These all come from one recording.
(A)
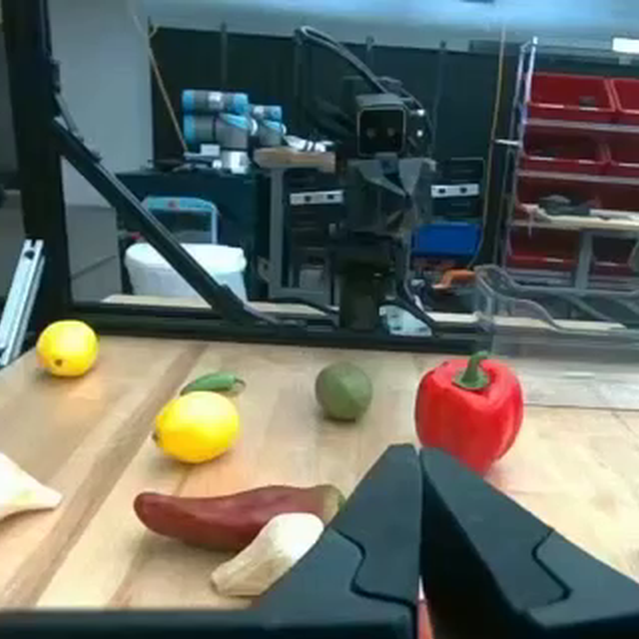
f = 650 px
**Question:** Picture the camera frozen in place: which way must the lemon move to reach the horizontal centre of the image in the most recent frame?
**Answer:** right

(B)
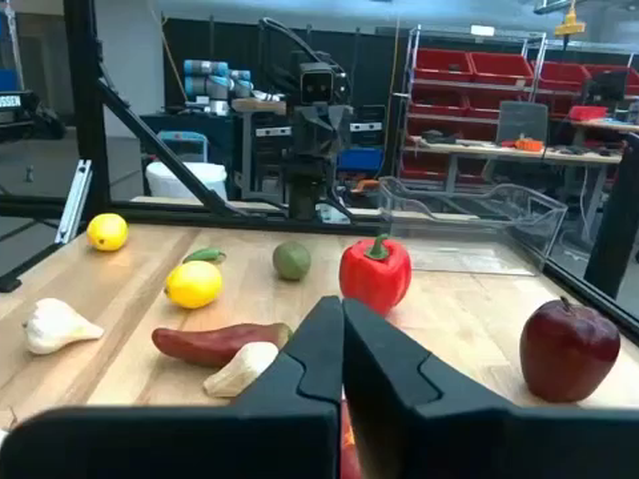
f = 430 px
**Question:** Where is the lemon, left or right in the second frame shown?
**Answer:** left

